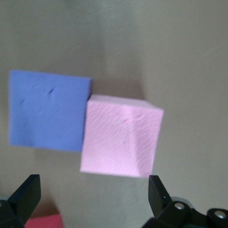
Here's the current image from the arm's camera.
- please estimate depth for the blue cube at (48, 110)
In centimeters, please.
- ~14.1 cm
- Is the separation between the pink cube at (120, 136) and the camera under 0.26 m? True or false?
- true
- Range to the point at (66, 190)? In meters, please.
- ~0.220 m
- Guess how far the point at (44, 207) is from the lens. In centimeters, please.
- ~22.2 cm
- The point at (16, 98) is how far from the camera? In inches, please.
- ~5.4 in
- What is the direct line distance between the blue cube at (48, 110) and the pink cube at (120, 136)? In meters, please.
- ~0.061 m
